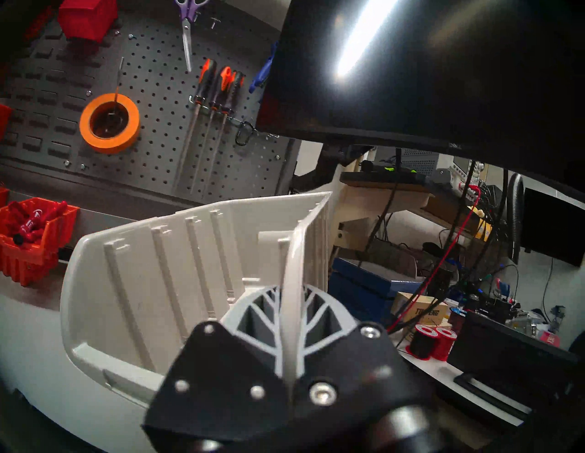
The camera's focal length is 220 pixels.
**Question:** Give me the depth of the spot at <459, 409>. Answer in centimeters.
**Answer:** 31.1 cm

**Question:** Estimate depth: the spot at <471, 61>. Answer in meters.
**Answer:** 0.215 m

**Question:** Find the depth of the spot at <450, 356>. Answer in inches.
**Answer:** 17.3 in

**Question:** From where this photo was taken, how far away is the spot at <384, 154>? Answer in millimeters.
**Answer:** 743 mm

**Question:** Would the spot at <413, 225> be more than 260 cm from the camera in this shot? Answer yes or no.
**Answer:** no

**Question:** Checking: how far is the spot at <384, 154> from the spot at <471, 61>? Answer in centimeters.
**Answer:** 53.9 cm

